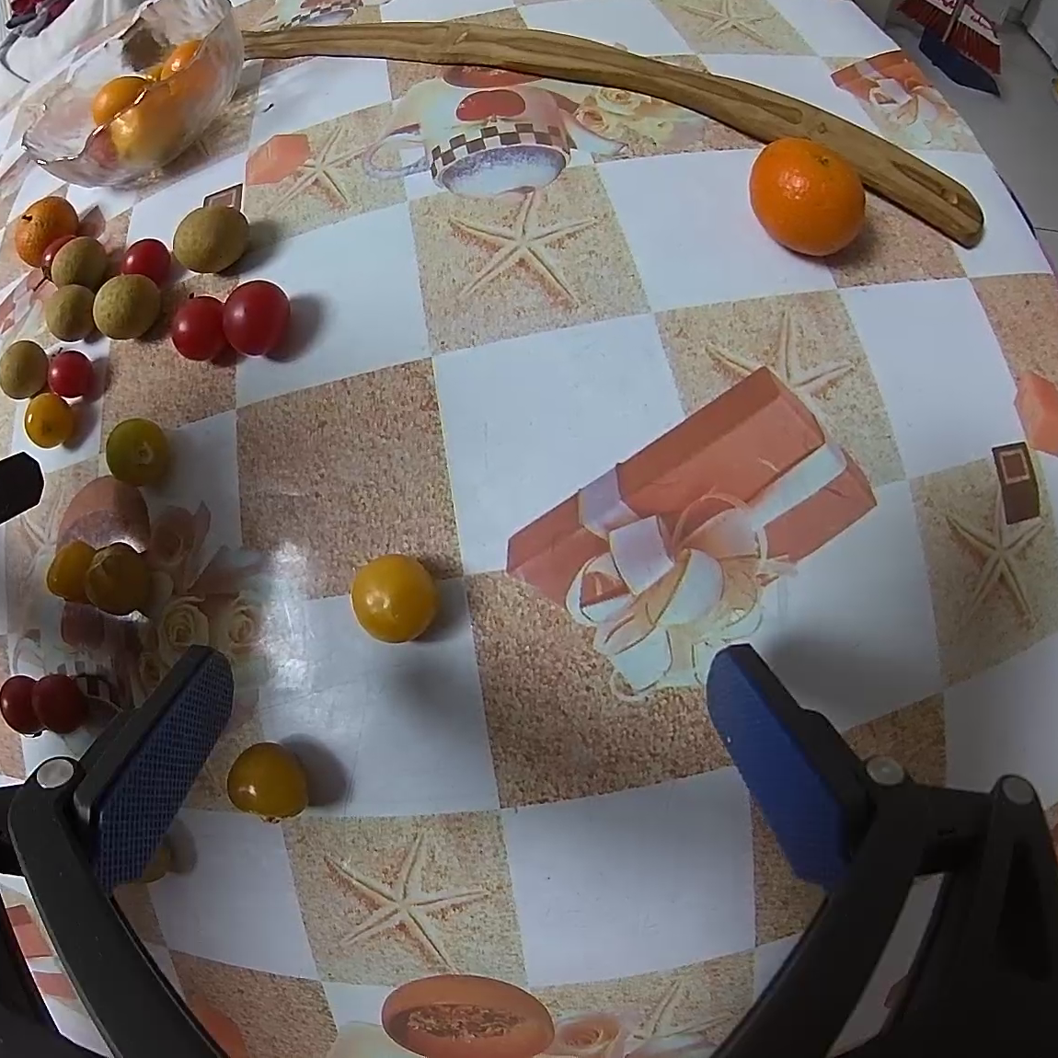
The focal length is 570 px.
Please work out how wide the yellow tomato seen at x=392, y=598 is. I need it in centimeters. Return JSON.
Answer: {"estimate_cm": 2.2}
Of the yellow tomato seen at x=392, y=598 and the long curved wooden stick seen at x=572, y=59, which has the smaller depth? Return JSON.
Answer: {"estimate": "yellow tomato"}
